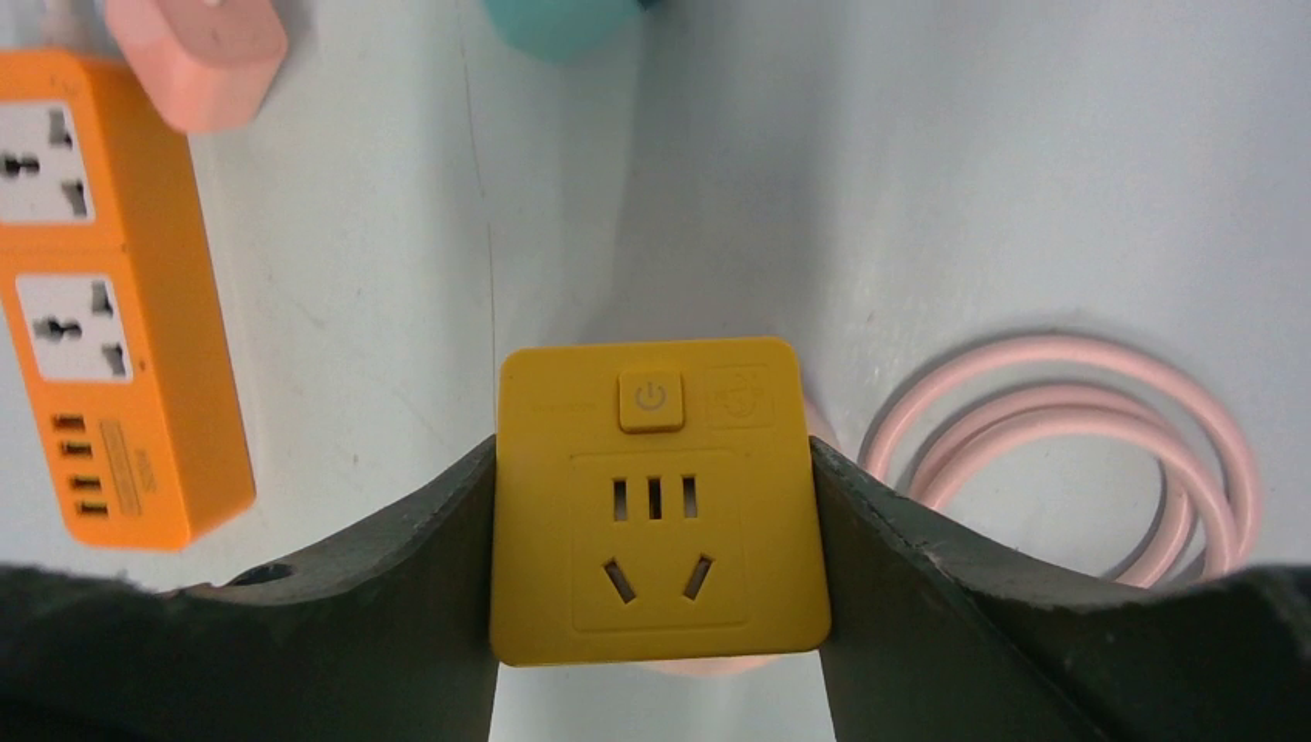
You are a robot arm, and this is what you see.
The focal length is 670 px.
(1) Suppose a robot drags the pink plug block located at (203, 47) a little to the right. Relative to the image, is that away from the centre or toward the centre?
Solution: Toward the centre
(2) After a horizontal flip of the picture, would the yellow cube socket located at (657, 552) sit further to the right or left than the pink plug block located at (203, 47)?
Solution: Left
